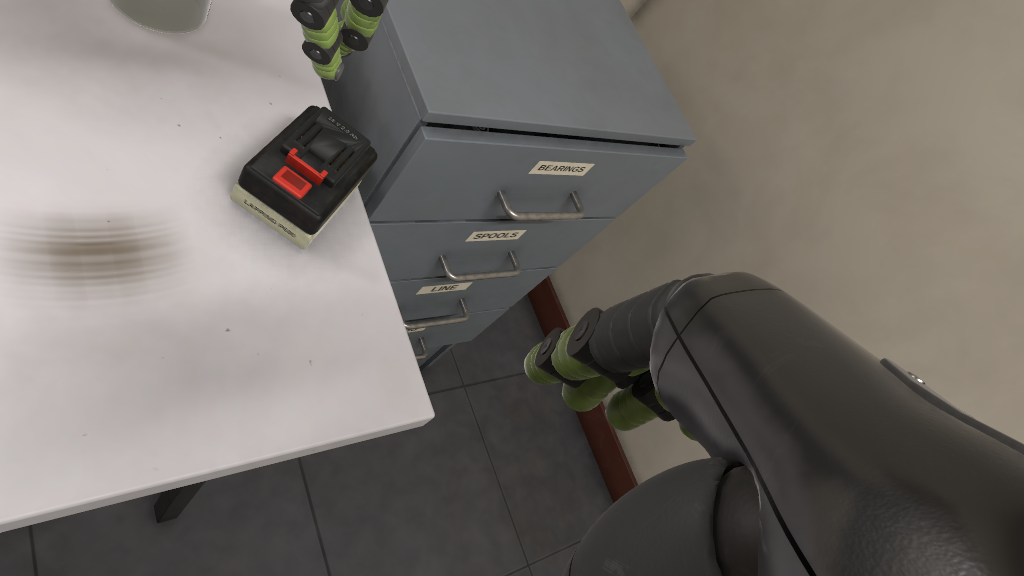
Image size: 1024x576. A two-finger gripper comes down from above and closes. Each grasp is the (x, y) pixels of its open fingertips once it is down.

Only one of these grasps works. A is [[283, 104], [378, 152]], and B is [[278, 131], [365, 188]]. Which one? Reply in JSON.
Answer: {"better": "B", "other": "slips"}

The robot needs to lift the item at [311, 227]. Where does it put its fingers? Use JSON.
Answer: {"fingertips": [[262, 139], [354, 206]]}

